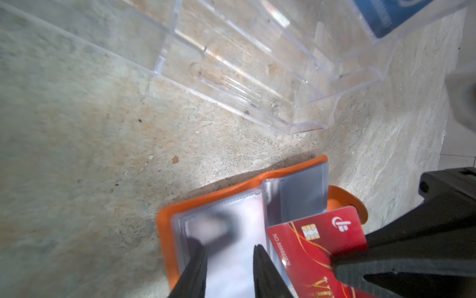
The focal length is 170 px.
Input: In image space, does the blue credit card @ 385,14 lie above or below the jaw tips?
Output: above
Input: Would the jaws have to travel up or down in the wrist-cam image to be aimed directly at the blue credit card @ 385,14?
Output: up
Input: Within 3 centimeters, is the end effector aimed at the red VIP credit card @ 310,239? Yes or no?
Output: no
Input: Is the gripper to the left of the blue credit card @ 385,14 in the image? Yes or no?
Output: yes
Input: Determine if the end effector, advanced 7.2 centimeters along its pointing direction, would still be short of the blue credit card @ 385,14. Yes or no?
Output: no
